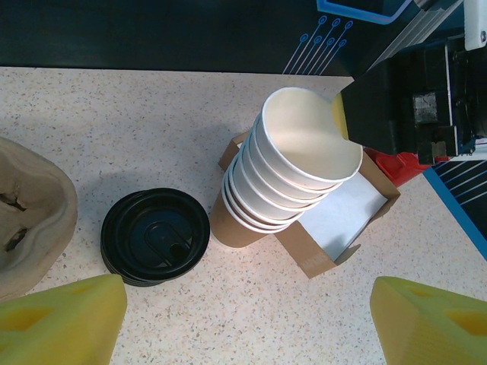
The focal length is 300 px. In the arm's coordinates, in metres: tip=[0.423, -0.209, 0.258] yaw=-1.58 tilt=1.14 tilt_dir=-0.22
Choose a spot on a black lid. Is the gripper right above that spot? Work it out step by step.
Black lid: pixel (156, 228)
Where the gripper would land: (142, 356)
Offset right in the picture: about -0.015 m, after correcting for the viewing angle (in raw pixels, the point is right of the landing spot)
Offset up in the picture: about 0.104 m
Picture right, in the arm's axes = (cos(yaw), sin(yaw)) = (cos(-1.58), sin(-1.58)) = (-0.009, -1.000)
Picture up, in the arm's axes = (-sin(yaw), cos(yaw)) = (1.000, -0.009)
Move = offset right * picture right + offset up * picture up = -0.015 * (-0.009, -1.000) + 0.104 * (1.000, -0.009) = (0.104, 0.014) m
Target = tip + move = (0.423, -0.209) + (0.104, 0.014) = (0.527, -0.195) m
Length of the move = sqrt(0.104^2 + 0.014^2) = 0.105 m
Lined up (within 0.02 m)? 0.105 >= 0.02, so no
